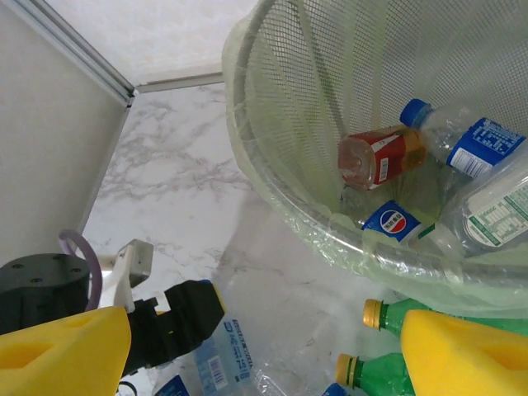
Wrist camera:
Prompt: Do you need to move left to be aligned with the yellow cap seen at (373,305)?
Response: No.

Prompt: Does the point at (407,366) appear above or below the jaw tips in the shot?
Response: Below.

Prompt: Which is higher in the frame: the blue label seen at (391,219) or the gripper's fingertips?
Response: The blue label seen at (391,219).

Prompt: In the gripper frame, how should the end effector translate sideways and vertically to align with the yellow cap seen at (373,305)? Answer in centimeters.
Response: Right: 11.4 cm, down: 17.4 cm.

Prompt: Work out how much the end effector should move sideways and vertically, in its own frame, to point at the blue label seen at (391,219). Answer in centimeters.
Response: Right: 13.7 cm, down: 9.5 cm.

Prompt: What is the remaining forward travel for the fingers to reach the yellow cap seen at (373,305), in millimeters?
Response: Around 199 mm.

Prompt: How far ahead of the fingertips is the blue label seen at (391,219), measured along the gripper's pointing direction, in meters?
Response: Around 0.247 m.

